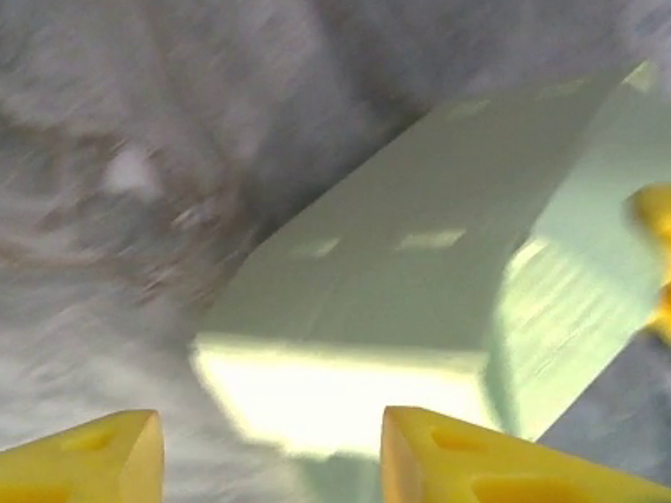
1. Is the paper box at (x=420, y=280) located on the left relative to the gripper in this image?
No.
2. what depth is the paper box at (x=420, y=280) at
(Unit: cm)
18.4
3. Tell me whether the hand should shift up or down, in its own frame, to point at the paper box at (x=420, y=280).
down
